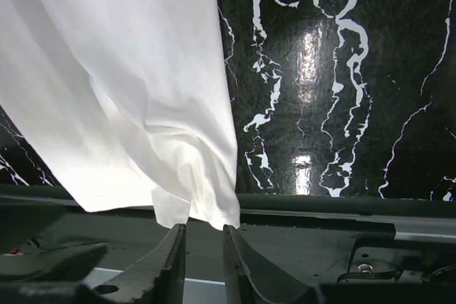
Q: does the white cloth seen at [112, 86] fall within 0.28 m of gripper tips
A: yes
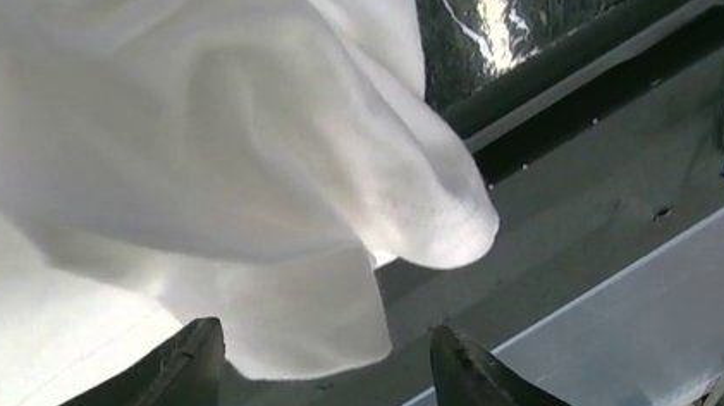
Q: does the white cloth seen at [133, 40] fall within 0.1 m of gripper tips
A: yes
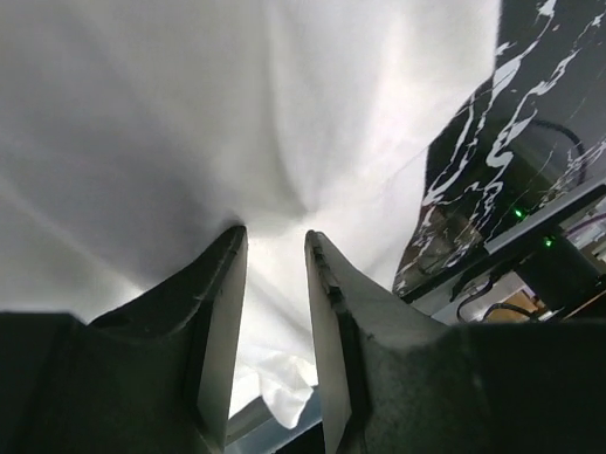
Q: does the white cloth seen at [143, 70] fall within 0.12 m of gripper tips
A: yes
